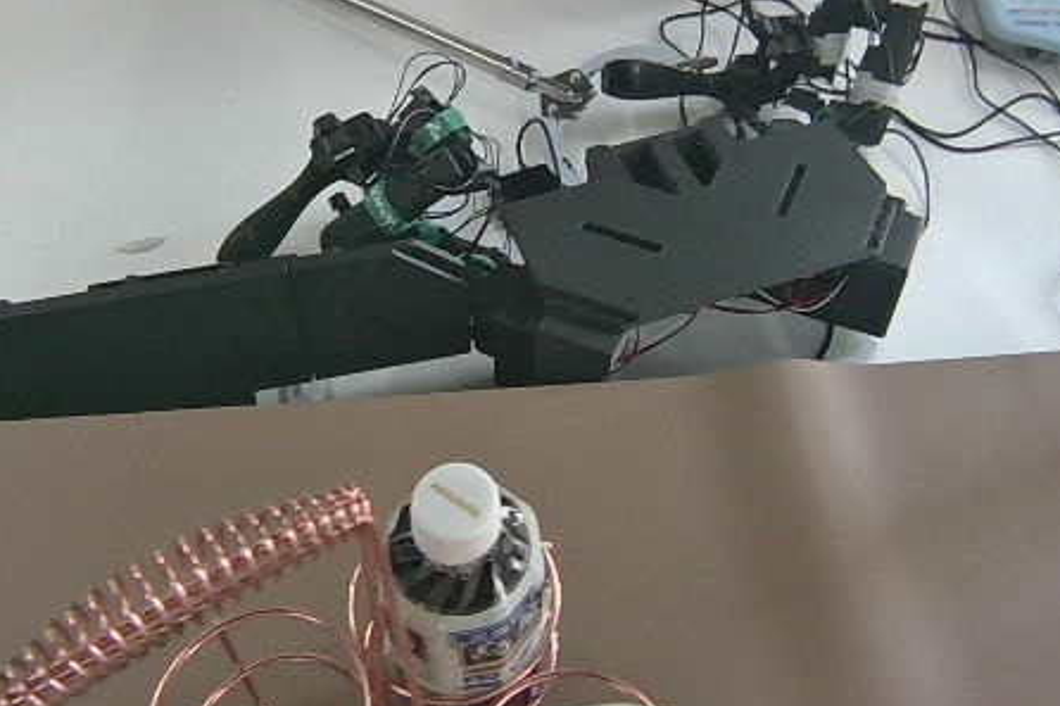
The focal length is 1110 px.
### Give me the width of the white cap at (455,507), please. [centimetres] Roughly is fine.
About 3 cm.

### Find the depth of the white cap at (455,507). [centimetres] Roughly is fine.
About 37 cm.

